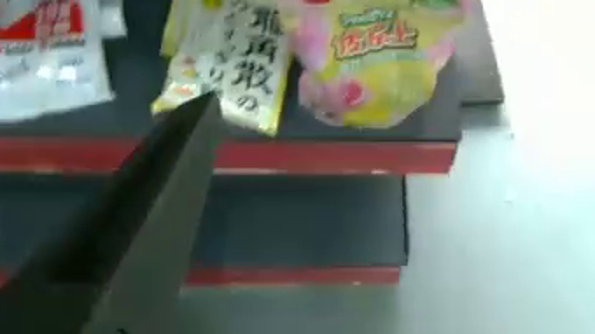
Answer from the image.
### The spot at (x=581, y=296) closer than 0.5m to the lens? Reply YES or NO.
NO

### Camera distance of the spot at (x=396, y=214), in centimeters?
The depth is 99.8cm.

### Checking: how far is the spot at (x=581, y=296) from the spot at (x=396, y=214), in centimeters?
My estimate is 40.6cm.

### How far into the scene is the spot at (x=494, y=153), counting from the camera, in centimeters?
Roughly 112.7cm.

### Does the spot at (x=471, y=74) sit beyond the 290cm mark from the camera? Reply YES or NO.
NO

